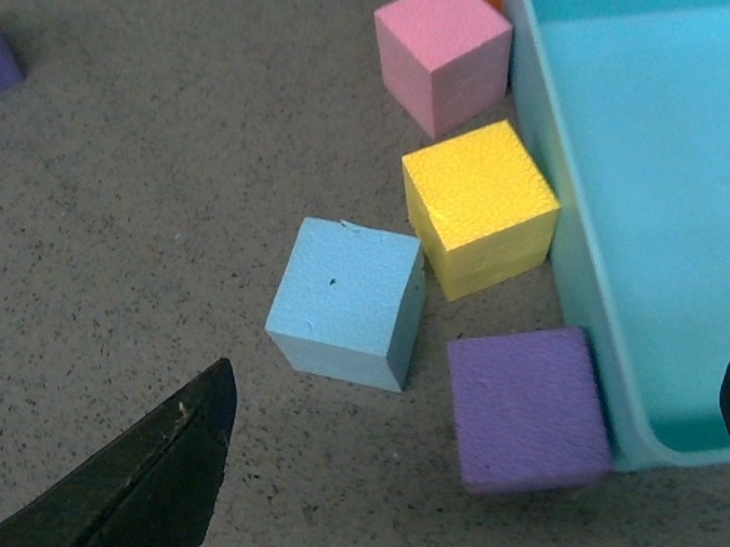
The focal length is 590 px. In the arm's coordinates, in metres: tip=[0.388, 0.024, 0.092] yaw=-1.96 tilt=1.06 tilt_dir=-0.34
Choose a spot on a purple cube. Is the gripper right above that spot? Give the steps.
Purple cube: pixel (528, 417)
Where the gripper would land: (470, 498)
Error right in the image ≈ 0.024 m
Error up in the image ≈ 0.027 m
Image right, in the arm's axes = (cos(yaw), sin(yaw)) = (cos(-1.96), sin(-1.96)) = (-0.379, -0.925)
Image up, in the arm's axes = (-sin(yaw), cos(yaw)) = (0.925, -0.379)
Move = error right × image right + error up × image up = 0.024 × (-0.379, -0.925) + 0.027 × (0.925, -0.379) = (0.016, -0.032) m
New position = tip + move = (0.388, 0.024) + (0.016, -0.032) = (0.404, -0.008) m
Length of the move = √(0.016² + (-0.032)²) = 0.036 m
Lined up (within 0.02 m)? 0.036 ≥ 0.02, so no
